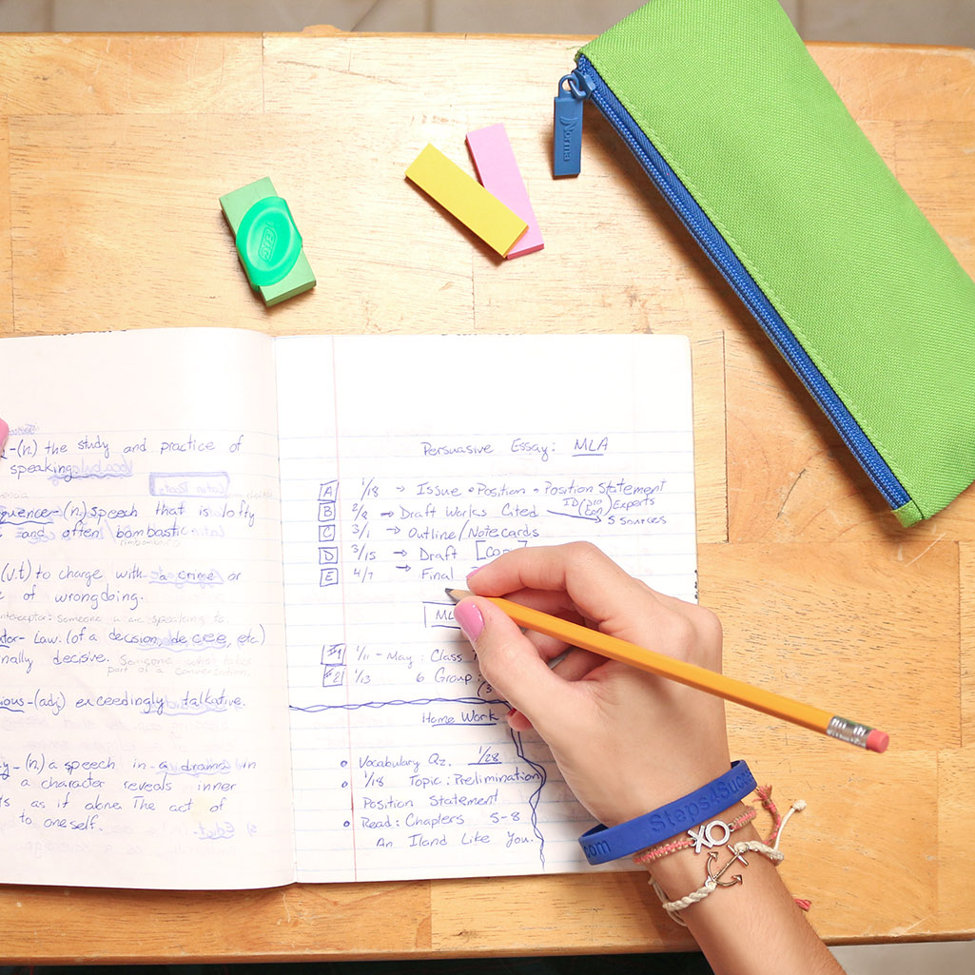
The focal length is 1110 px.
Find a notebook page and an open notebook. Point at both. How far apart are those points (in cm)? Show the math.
Notebook page: at (101, 627), depth ~ 48.7 cm
Open notebook: at (265, 603), depth ~ 48.7 cm
Offset across the image ~ 7.3 cm
Depth offset = 48.7 - 48.7 = 0.0 cm
Distance = sqrt(offset across the image**2 + depth offset**2) = sqrt(7.3**2 + 0.0**2) = 7.3 cm
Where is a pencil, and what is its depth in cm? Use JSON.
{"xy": [691, 672], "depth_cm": 43.4}
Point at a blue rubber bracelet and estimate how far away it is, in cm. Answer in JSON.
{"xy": [668, 817], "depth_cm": 45.2}
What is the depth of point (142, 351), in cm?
48.2
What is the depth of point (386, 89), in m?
0.506
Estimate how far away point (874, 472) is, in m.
0.492
